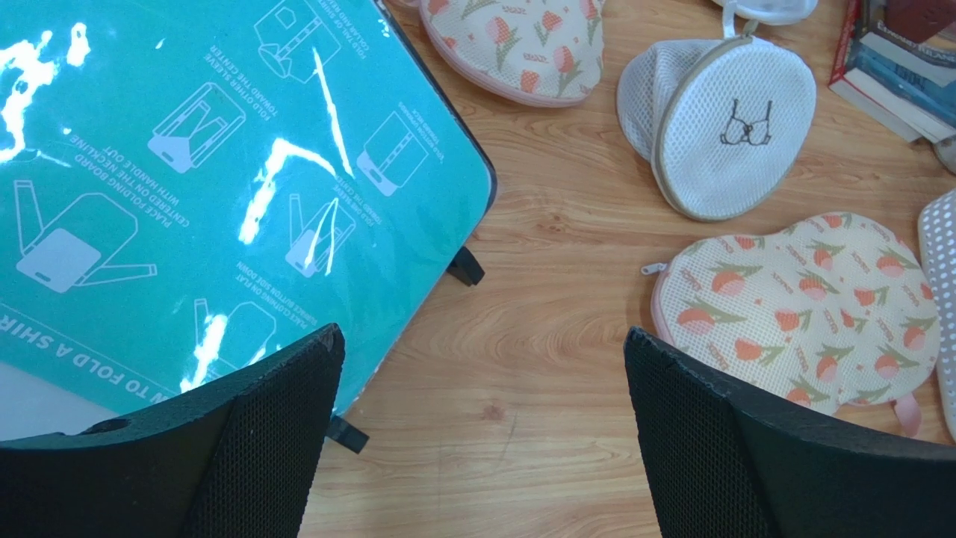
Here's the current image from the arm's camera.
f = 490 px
Along the camera's viewing axis, the tulip pouch @ (x=798, y=307) is 0.398 m out.
Along the camera's viewing axis, the pink strap @ (x=907, y=412) is 0.461 m out.
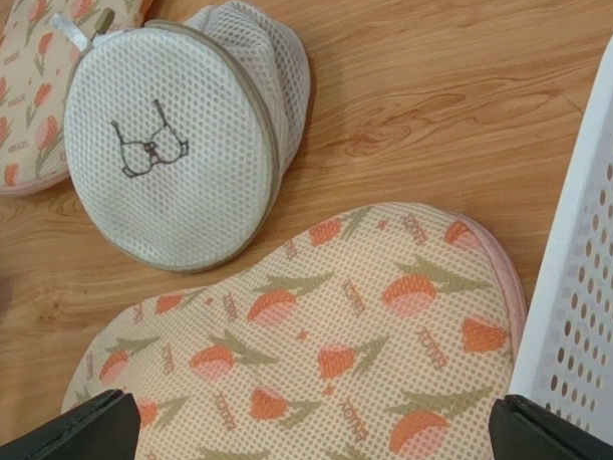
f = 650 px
Along the camera's viewing axis, the bag @ (x=189, y=91) is 0.390 m out.
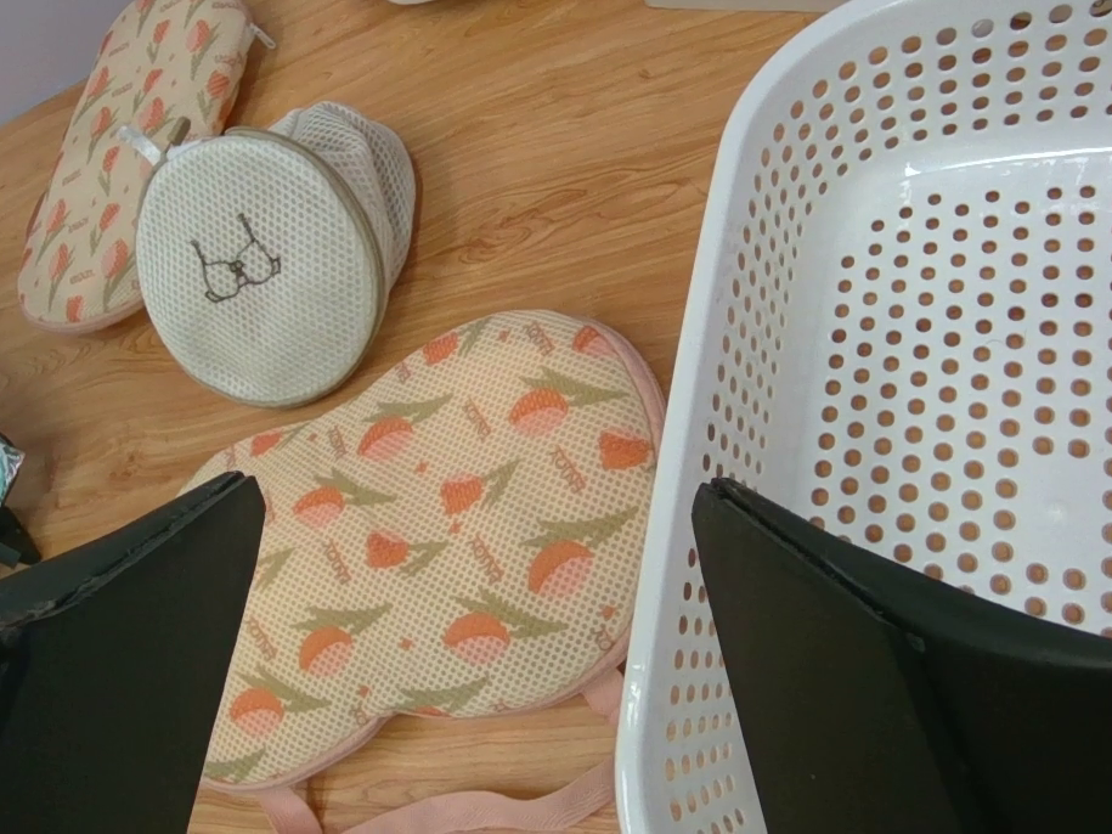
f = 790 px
Along the camera's viewing axis, the bag @ (x=277, y=212) is 0.422 m out.
